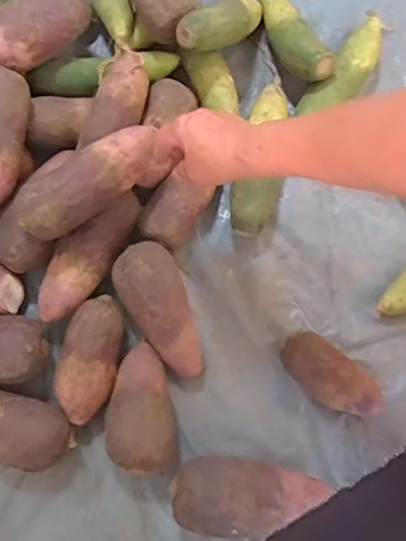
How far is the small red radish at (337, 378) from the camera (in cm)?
61.9
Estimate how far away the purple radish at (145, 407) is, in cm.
59.6
